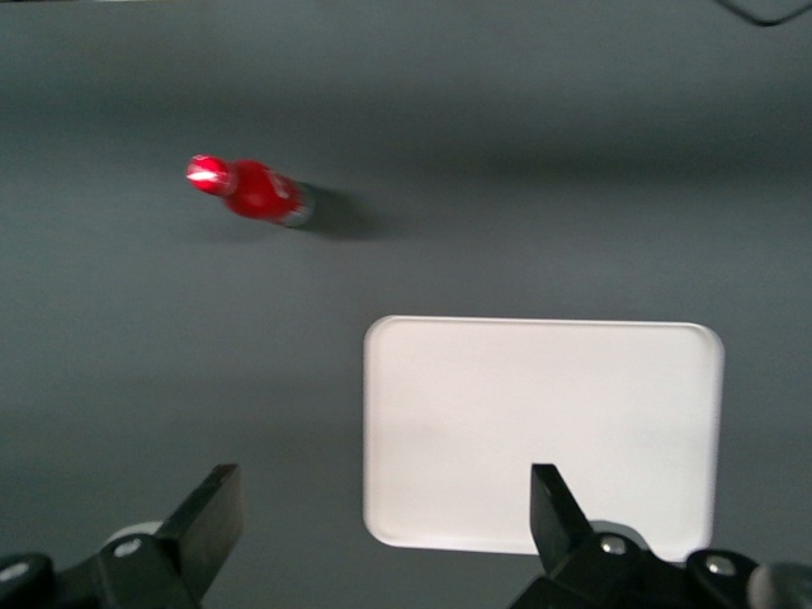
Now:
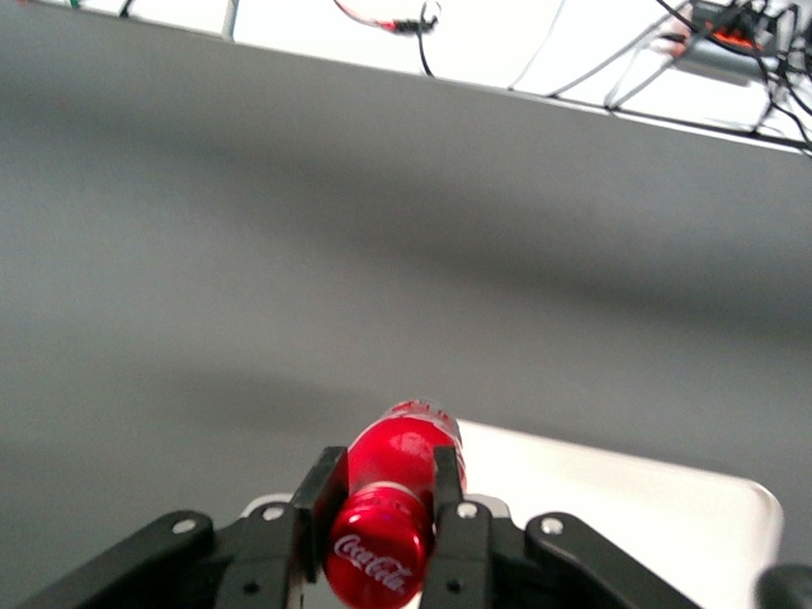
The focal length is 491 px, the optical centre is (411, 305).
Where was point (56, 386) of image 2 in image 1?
[37, 356]
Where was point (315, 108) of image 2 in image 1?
[205, 50]
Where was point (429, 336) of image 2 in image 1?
[355, 244]
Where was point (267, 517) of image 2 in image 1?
on the gripper
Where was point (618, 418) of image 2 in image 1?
[552, 287]
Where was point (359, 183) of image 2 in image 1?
[261, 112]
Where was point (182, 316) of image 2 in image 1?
[130, 271]
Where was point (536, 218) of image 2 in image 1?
[434, 109]
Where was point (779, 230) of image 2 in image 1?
[683, 67]
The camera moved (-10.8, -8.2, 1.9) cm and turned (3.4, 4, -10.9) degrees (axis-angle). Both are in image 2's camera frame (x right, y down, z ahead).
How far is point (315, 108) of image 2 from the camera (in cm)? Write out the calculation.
Match in image 1: (205, 50)
Lens distortion: small
Corrected for the turn = (205, 50) rotated by (-3.4, -4, 10.9) degrees = (221, 42)
Disparity in x = 221 − 315 = -94 px
Pixels from centre = 221 − 411 = -190 px
Depth = (focal length × move right − pixels from centre × move ahead) / disparity = (491 × (-10.8) − (-190) × 1.9) / (-94) = (-5302.8 − (-361)) / (-94) = -4941.8 / (-94) = 52.6 cm
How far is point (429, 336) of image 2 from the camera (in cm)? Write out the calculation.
Match in image 1: (355, 244)
Lens distortion: small
Corrected for the turn = (355, 244) rotated by (-3.4, -4, 10.9) degrees = (330, 260)
Disparity in x = 330 − 429 = -99 px
Pixels from centre = 330 − 411 = -81 px
Depth = (focal length × move right − pixels from centre × move ahead) / disparity = (491 × (-10.8) − (-81) × 1.9) / (-99) = (-5302.8 − (-153.9)) / (-99) = -5148.9 / (-99) = 52.0 cm
